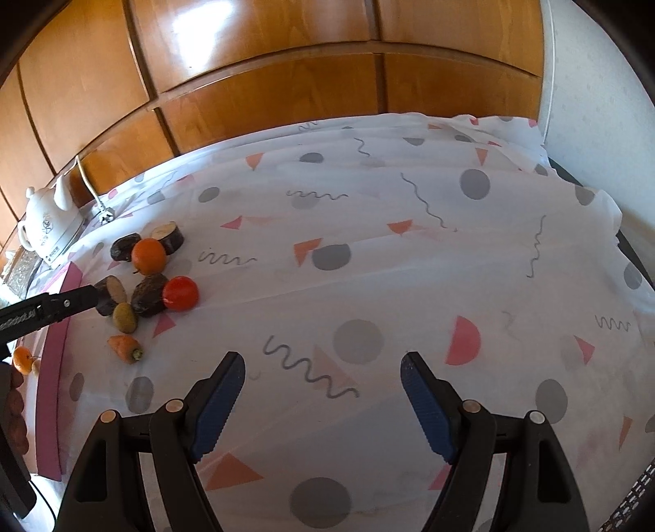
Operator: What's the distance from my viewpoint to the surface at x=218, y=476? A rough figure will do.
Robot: Around 4 inches.
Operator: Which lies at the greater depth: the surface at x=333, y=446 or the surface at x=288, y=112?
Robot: the surface at x=288, y=112
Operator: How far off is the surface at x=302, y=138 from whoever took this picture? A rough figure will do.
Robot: About 13 inches.
